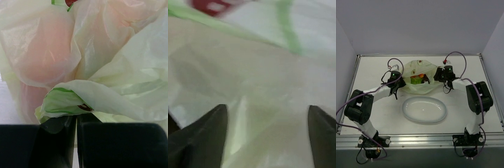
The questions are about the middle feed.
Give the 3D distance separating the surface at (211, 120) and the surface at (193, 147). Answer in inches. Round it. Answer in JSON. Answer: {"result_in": 1}
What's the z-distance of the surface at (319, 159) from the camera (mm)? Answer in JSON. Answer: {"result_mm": 114}
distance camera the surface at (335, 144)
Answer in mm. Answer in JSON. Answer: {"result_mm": 85}
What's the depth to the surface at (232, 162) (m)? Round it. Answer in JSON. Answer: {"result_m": 0.18}
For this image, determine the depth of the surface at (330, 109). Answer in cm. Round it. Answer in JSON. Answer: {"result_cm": 17}
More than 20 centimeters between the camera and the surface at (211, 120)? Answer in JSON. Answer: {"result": false}
